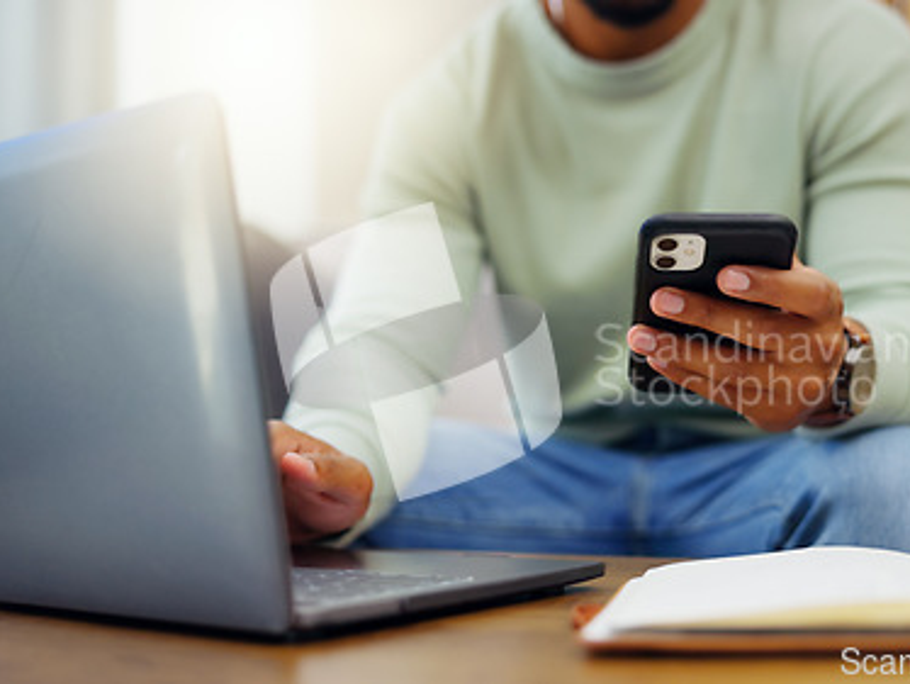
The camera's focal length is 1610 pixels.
Can you tell how far the blue jeans at pixel (711, 495) is from the camera? Give it in cm. Just the number.
=> 148
How far does the book page at pixel (796, 592) lie from the point of view of this shot? Give it in cm. Just the number.
=> 88
The spot at (137, 37) or the laptop keyboard at pixel (361, 585): which one is nearer the camera?
=> laptop keyboard at pixel (361, 585)
Is the black smartphone at pixel (699, 266) more than 200 centimeters from where the picture was taken? Return a boolean.
=> False
Relative to the camera, is the spot at (152, 407) farther off than the spot at (699, 139)? Return a boolean.
=> False
Determine whether the spot at (115, 49) is positioned at a distance of less than 400 centimeters from the camera. Return a boolean.
=> True
What distance is there between the laptop keyboard at pixel (361, 585) and the black smartphone at pixel (699, 266)? Give it in cm. Just the number.
=> 32
Between the blue jeans at pixel (711, 495) and the book page at pixel (796, 592), what's the distance? Give it in cm. Just the number.
=> 60
